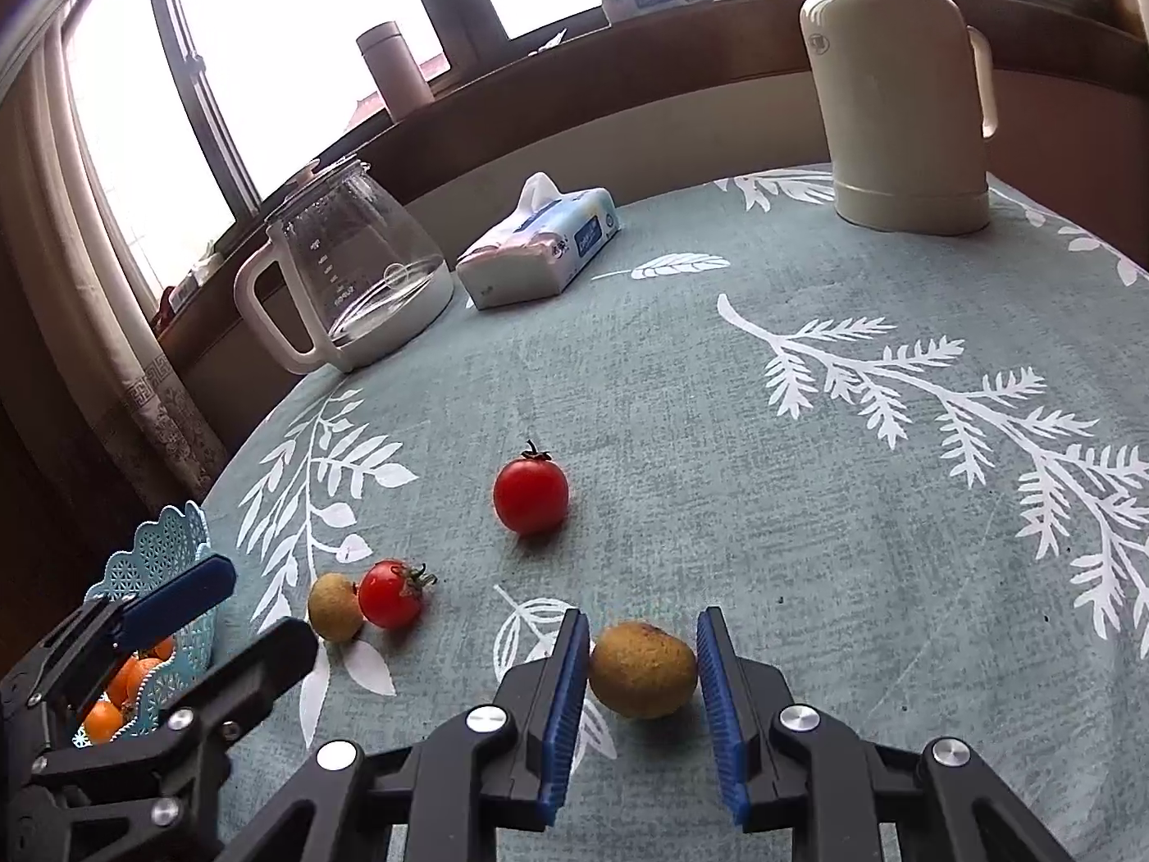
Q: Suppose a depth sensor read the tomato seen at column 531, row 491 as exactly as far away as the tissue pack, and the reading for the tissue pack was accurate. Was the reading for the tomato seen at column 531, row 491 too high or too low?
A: too high
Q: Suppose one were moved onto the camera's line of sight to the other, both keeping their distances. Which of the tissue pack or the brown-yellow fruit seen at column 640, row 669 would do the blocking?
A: the brown-yellow fruit
